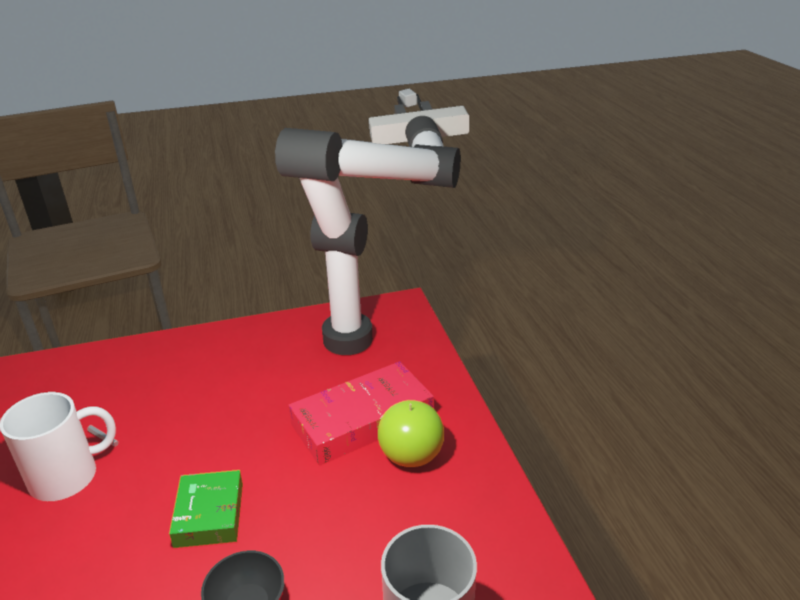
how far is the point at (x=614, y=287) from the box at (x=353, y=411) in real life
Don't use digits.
seven feet
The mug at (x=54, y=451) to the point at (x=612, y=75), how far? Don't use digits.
seventeen feet
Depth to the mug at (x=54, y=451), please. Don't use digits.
three feet
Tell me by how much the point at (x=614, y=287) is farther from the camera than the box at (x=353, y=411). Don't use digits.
six feet
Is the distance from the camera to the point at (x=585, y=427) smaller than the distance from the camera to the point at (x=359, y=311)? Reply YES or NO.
NO
